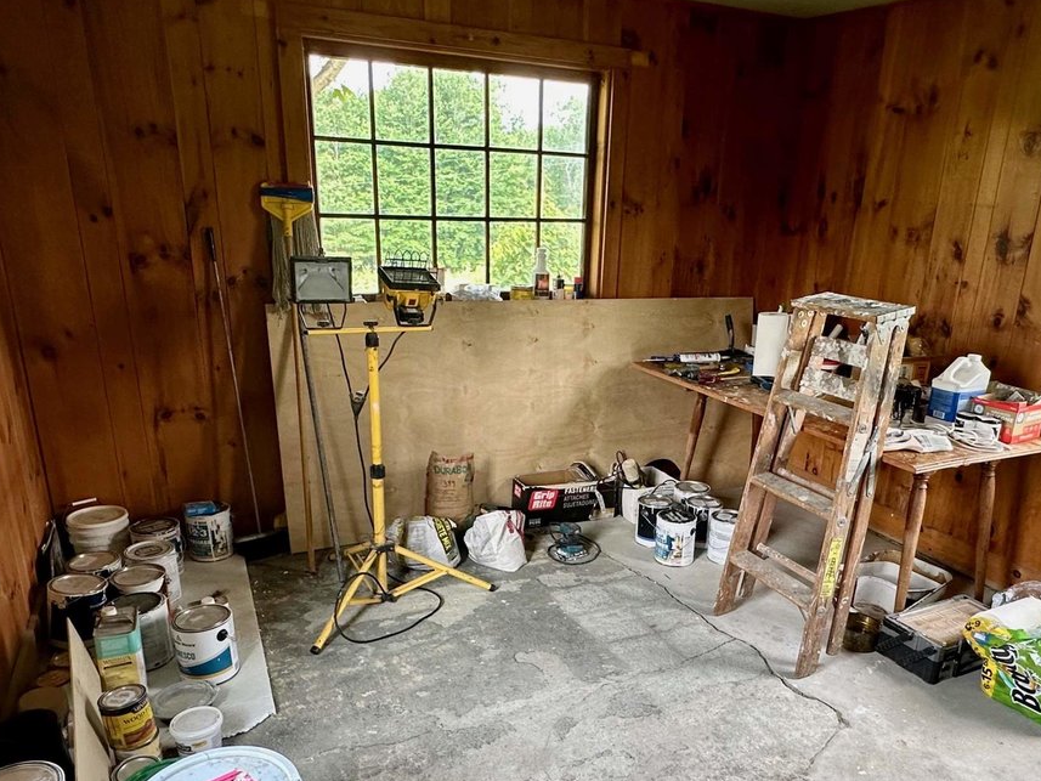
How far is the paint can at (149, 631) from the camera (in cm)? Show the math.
Edge pixels: (126, 593), (161, 668)
Physical span: about 26.6 cm
Apparent span = sqrt((161 - 126)^2 + (668 - 593)^2) = 83 px
Focal length: about 790 px
Distance = focal length * physical span / apparent span = 790 * 26.6 / 83 = 253.2 cm
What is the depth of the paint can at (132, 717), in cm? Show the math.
Edge pixels: (121, 686), (138, 754)
Physical span: about 17.6 cm
Apparent span = sqrt((138 - 121)^2 + (754 - 686)^2) = 70 px
Distance = focal length * physical span / apparent span = 790 * 17.6 / 70 = 198.6 cm
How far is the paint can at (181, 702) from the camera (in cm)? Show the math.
Edge pixels: (154, 716), (217, 689)
Physical span: about 20.7 cm
Apparent span = sqrt((217 - 154)^2 + (716 - 689)^2) = 69 px
Distance = focal length * physical span / apparent span = 790 * 20.7 / 69 = 237.0 cm
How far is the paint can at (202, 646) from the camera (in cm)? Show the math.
Edge pixels: (214, 597), (214, 685)
Physical span: about 27.7 cm
Apparent span = 685 - 597 = 88 px
Distance = focal length * physical span / apparent span = 790 * 27.7 / 88 = 248.7 cm
